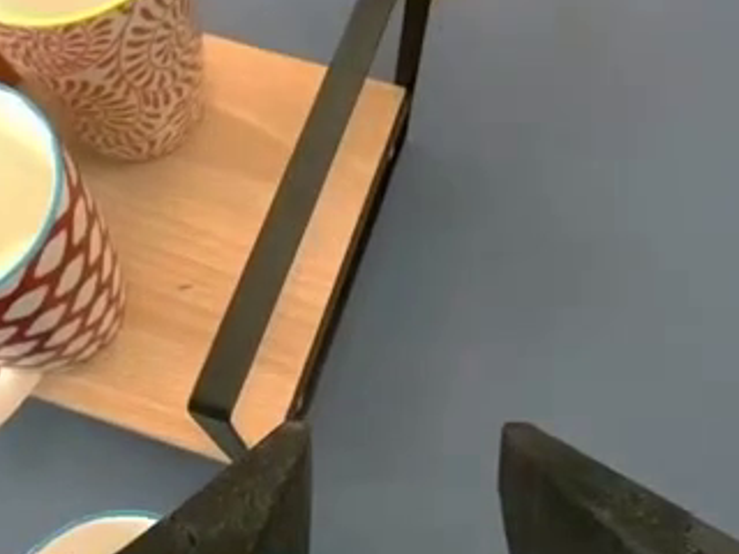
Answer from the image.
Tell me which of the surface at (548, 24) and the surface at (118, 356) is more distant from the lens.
the surface at (548, 24)
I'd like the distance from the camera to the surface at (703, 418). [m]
0.358 meters
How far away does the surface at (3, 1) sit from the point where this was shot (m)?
0.265 meters
